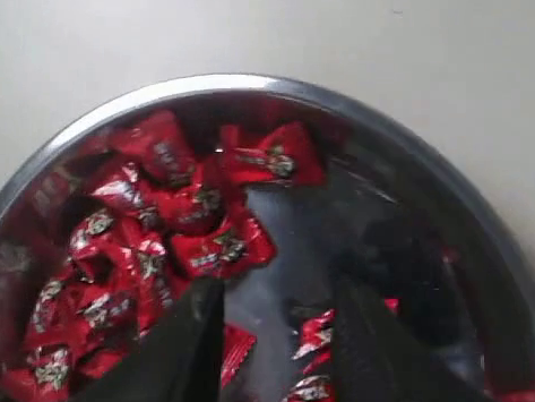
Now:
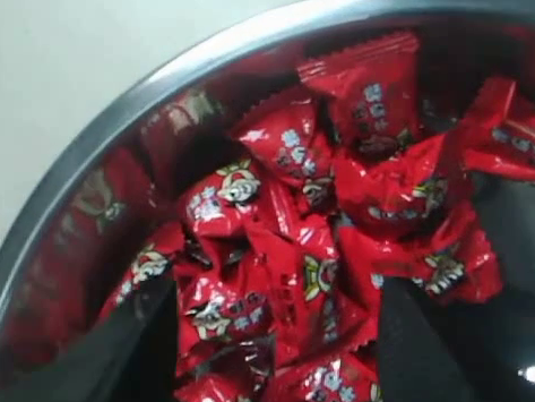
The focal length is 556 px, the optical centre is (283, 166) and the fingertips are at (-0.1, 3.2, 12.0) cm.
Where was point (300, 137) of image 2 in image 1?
[129, 185]
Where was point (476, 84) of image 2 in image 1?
[222, 132]
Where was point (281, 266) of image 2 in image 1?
[125, 264]
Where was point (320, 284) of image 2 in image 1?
[151, 268]
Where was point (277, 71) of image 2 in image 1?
[104, 147]
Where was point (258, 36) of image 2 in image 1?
[85, 128]
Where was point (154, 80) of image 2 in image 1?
[29, 166]
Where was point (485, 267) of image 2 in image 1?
[257, 239]
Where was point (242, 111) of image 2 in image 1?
[93, 177]
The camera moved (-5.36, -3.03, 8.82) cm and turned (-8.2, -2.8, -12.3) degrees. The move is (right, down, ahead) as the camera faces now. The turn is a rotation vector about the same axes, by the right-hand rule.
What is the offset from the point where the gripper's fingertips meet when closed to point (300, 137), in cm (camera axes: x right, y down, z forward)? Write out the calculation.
In image 1: (129, 185)
Lens distortion: small
With the camera's turn undone = (129, 185) rotated by (8.2, 2.8, 12.3) degrees = (164, 76)
Shift in x = 164 - 300 = -136 px
Pixels from centre = 164 - 283 = -119 px
Depth = (focal length * move right - pixels from centre * move ahead) / shift = (556 * (-5.36) - (-119) * 8.82) / (-136) = (-2980.16 - (-1049.58)) / (-136) = -1930.58 / (-136) = 14.2 cm
Right of the camera = (x - centre x) * depth / focal length = (300 - 283) * 14.2 / 556 = 0.4 cm
Down from the camera = (y - centre y) * depth / focal length = (137 - 166) * 14.2 / 556 = -0.7 cm
Offset = (right, down, depth) - fingertips = (0.4, -0.7, 14.2) - (-0.1, 3.2, 12.0) = (0.5, -3.9, 2.2) cm
Between the fingers? no
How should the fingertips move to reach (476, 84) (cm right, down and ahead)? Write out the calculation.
In image 1: (222, 132)
Lens distortion: small
With the camera's turn undone = (222, 132) rotated by (8.2, 2.8, 12.3) degrees = (266, 42)
Shift in x = 266 - 476 = -210 px
Pixels from centre = 266 - 283 = -17 px
Depth = (focal length * move right - pixels from centre * move ahead) / shift = (556 * (-5.36) - (-17) * 8.82) / (-210) = (-2980.16 - (-149.94)) / (-210) = -2830.22 / (-210) = 13.5 cm
Right of the camera = (x - centre x) * depth / focal length = (476 - 283) * 13.5 / 556 = 4.7 cm
Down from the camera = (y - centre y) * depth / focal length = (84 - 166) * 13.5 / 556 = -2.0 cm
Offset = (right, down, depth) - fingertips = (4.7, -2.0, 13.5) - (-0.1, 3.2, 12.0) = (4.8, -5.2, 1.5) cm
Between the fingers? no
